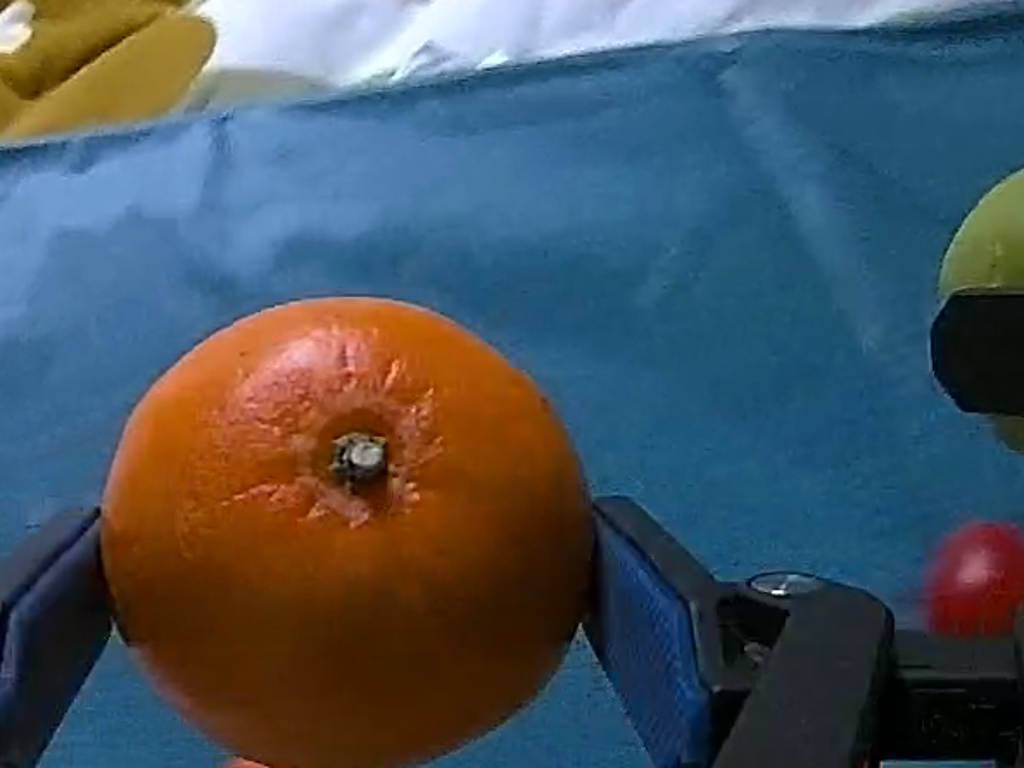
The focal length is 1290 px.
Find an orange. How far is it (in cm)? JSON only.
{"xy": [347, 518], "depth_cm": 12.0}
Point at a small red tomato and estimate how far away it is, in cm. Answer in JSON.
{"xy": [979, 572], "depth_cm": 25.1}
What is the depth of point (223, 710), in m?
0.124
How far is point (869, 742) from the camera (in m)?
0.078
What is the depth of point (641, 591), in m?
0.117
